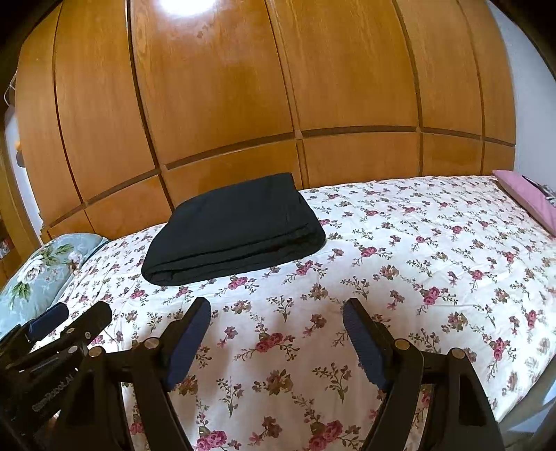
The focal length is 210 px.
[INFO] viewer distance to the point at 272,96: 43.2 centimetres
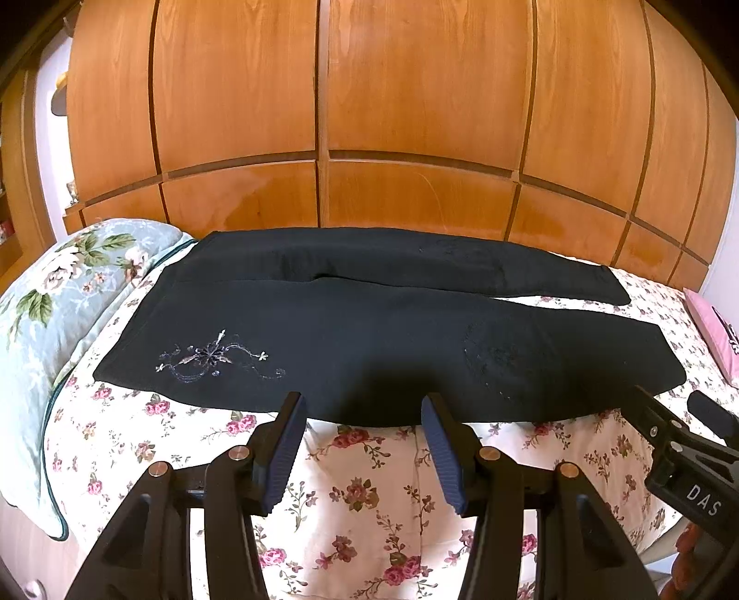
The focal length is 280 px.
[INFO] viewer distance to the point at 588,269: 43.6 centimetres
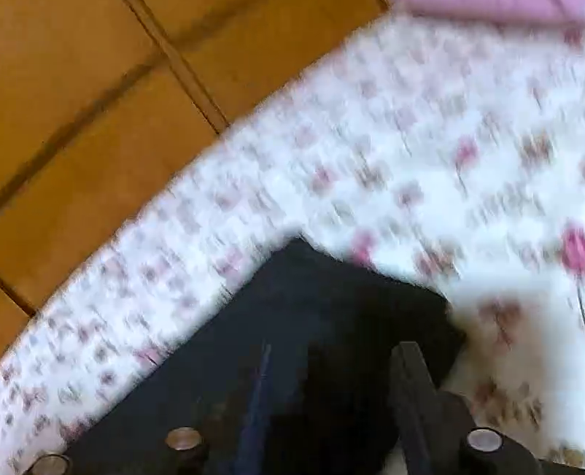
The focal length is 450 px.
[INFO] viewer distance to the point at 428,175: 29.4 centimetres
